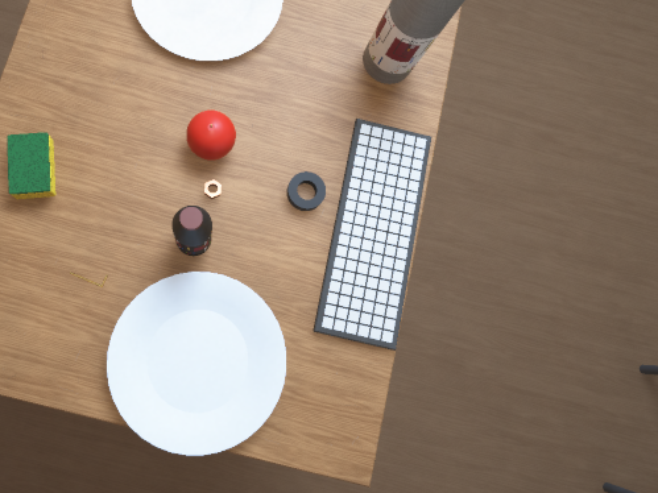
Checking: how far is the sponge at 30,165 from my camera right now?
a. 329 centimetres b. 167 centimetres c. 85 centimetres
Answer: c. 85 centimetres
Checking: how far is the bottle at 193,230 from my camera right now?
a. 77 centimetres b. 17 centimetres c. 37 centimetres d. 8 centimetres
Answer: a. 77 centimetres
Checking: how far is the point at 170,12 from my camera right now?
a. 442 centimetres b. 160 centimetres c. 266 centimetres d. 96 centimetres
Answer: d. 96 centimetres
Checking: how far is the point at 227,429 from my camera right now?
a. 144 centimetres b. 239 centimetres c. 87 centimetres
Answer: c. 87 centimetres
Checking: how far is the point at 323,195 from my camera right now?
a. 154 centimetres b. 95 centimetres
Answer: b. 95 centimetres
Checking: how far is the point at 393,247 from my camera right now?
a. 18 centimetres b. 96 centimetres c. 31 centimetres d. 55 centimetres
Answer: b. 96 centimetres
